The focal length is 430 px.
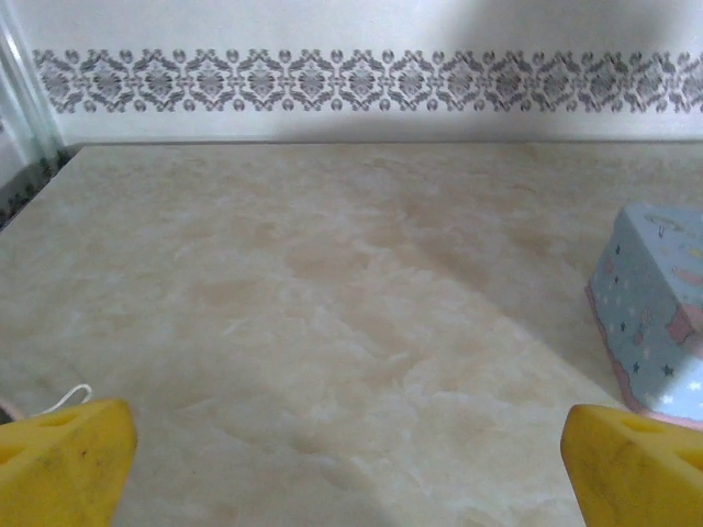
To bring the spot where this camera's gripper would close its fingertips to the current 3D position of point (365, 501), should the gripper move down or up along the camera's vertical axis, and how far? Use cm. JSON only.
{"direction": "down", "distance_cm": 8.4}

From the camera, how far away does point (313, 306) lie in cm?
32.4

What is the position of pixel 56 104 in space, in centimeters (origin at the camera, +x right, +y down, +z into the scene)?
(-35.0, -19.7, 51.9)

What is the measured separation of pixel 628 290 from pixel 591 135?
38.3 cm

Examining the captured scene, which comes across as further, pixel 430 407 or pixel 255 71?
pixel 255 71

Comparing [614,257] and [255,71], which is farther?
[255,71]

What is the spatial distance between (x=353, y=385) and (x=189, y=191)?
290 millimetres

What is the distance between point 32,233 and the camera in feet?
1.287

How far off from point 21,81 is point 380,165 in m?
0.419

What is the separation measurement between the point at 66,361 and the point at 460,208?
1.170ft

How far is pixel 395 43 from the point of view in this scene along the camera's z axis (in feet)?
1.614

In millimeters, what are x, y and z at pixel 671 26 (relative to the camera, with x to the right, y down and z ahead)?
(378, -277, 494)

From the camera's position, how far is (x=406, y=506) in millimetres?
216

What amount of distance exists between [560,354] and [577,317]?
42mm

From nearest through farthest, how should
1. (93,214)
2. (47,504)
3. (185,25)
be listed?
(47,504) < (93,214) < (185,25)

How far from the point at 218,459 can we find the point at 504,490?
15.3 cm

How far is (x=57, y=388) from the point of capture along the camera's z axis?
26.6 centimetres

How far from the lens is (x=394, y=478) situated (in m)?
0.227

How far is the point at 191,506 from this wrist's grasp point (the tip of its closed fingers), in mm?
167

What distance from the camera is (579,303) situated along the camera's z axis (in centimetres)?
33.0

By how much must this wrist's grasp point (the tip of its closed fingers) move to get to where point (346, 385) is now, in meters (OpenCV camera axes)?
(0.001, 0.040, 0.177)

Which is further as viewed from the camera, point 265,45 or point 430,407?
point 265,45

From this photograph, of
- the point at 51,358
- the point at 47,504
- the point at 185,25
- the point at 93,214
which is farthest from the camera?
the point at 185,25

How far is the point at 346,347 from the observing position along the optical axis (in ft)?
0.967

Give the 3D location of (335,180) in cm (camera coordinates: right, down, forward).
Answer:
(-0.9, -9.4, 47.2)

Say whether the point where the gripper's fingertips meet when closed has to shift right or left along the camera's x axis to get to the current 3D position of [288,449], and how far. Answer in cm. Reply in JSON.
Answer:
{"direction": "left", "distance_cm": 3.2}

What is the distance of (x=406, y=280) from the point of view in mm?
348
